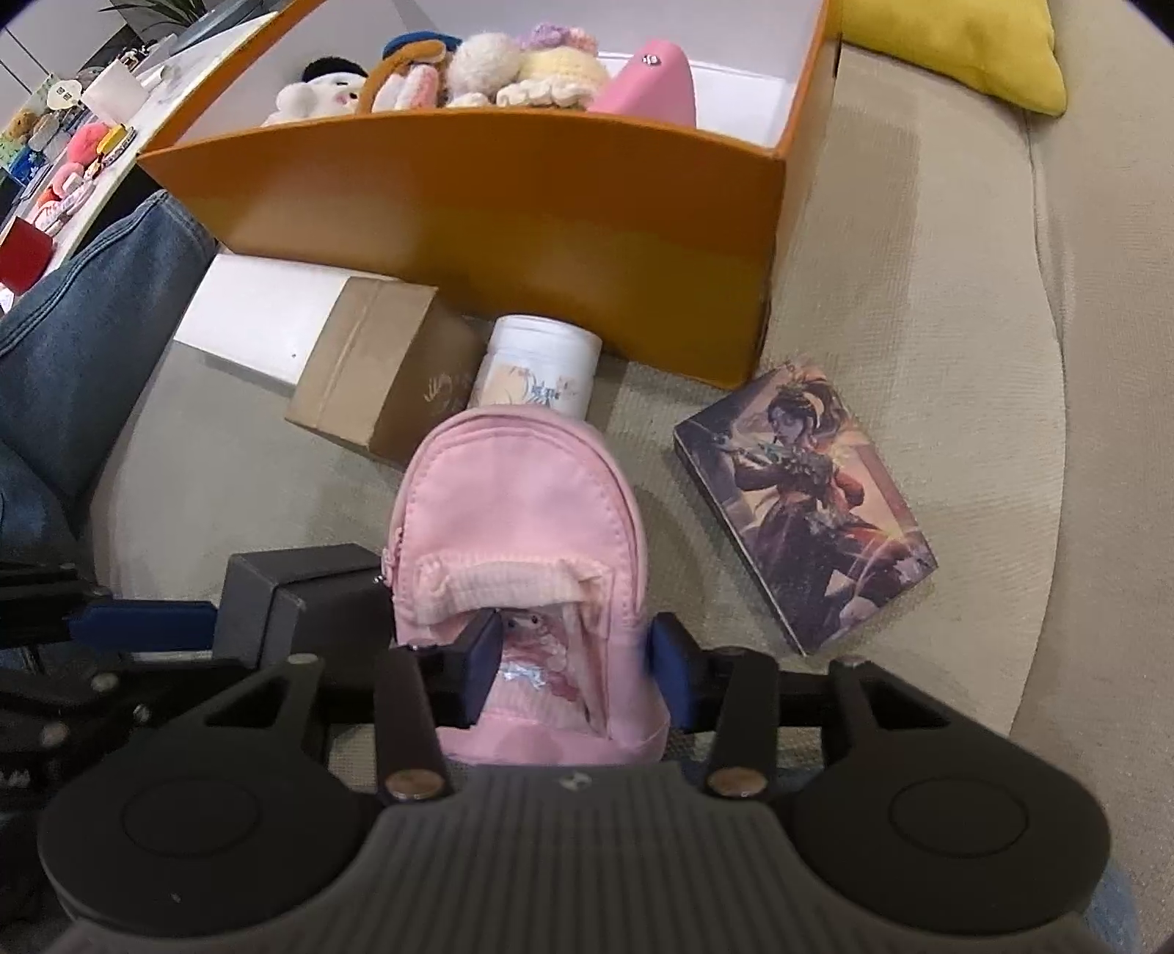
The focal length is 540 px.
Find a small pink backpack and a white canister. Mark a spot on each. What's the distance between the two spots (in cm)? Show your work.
Small pink backpack: pixel (514, 500), depth: about 13.4 cm
White canister: pixel (540, 364), depth: about 18.3 cm
Offset across the image: about 4.7 cm
Depth offset = 18.3 - 13.4 = 4.9 cm
Straight-line distance = sqrt(offset across the image^2 + depth offset^2) = sqrt(4.7^2 + 4.9^2) = 6.8 cm
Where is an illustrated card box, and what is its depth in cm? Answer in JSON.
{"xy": [808, 514], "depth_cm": 16.8}
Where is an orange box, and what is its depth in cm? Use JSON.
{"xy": [514, 199], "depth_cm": 12.9}
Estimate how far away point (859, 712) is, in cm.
6.8
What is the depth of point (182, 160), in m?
0.149
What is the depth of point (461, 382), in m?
0.194
